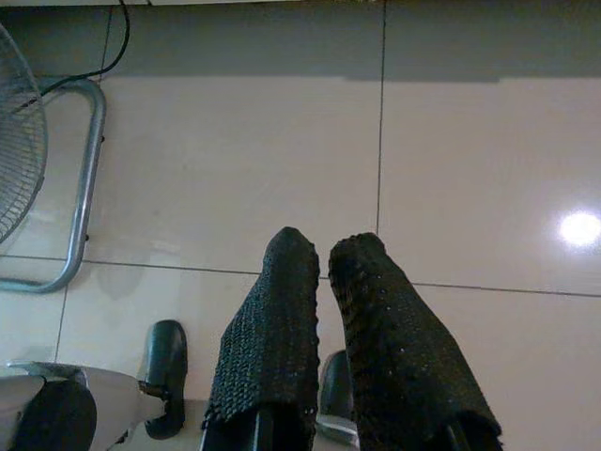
What's the distance from my viewpoint to point (189, 392) (centimeters)? -> The camera is 64.4 centimeters from point (189, 392).
What's the distance from my viewpoint to point (497, 224) (centimeters)? -> The camera is 64.9 centimeters from point (497, 224).
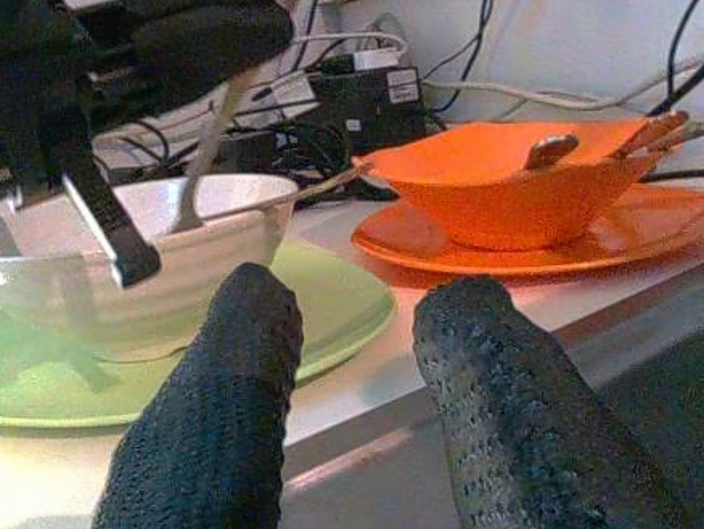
What's the distance from my viewpoint to point (137, 55) (centimeters)? -> The camera is 19.4 centimeters from point (137, 55).
What's the distance from my viewpoint to point (666, 320) (centimeters)? -> The camera is 29.3 centimeters from point (666, 320).
